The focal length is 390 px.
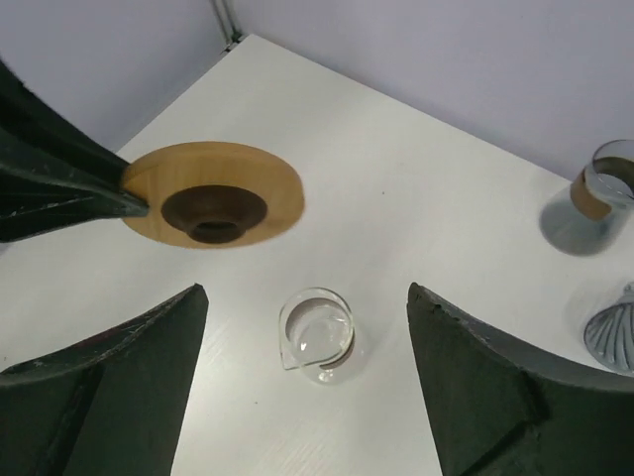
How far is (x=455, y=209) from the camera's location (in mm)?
542

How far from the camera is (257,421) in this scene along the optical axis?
45.7cm

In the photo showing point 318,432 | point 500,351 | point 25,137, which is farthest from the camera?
point 318,432

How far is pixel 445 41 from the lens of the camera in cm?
50.9

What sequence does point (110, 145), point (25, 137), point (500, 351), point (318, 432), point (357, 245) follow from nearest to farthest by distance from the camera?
point (500, 351)
point (25, 137)
point (318, 432)
point (357, 245)
point (110, 145)

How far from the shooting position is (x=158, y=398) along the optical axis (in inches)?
4.02

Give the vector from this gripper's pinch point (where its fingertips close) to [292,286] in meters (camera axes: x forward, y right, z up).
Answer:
(0.378, -0.029, -0.040)

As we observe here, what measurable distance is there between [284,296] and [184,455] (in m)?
0.222

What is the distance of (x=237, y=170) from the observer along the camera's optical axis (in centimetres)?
22.0

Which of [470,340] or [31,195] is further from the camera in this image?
[31,195]

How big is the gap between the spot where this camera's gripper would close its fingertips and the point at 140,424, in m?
0.073

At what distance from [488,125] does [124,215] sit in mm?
525

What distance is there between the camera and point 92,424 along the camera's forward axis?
7.1 cm

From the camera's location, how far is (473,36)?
0.479m

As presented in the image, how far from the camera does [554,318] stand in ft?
1.514

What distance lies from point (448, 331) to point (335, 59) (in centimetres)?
67.1

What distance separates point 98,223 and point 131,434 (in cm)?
61.9

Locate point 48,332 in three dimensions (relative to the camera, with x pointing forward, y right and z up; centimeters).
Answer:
(54.7, -38.3, -13.0)

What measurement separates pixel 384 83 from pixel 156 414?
64.7 centimetres

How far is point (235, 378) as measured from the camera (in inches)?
19.03

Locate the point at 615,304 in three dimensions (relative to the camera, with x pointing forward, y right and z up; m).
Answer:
(0.450, 0.351, -0.075)

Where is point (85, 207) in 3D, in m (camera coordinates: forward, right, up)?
(0.216, -0.130, 0.019)

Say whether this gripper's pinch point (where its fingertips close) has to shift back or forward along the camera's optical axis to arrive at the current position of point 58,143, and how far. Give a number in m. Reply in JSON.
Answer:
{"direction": "forward", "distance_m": 0.042}

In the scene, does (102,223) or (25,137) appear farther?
(102,223)

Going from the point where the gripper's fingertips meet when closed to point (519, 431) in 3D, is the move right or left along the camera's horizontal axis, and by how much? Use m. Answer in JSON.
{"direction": "right", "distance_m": 0.041}

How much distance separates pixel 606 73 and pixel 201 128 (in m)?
0.579

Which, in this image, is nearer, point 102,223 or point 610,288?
point 610,288
